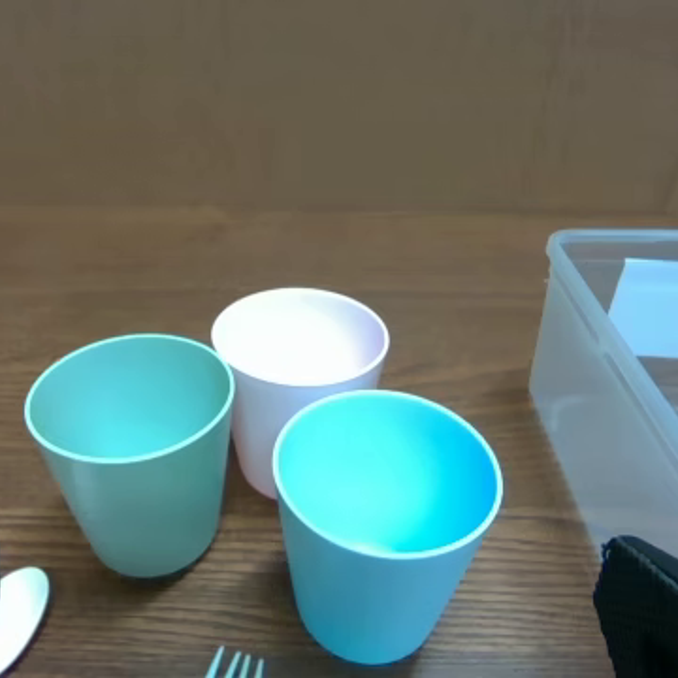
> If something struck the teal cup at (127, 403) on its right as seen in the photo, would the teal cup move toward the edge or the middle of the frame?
the edge
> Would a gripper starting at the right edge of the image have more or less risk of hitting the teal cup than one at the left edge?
less
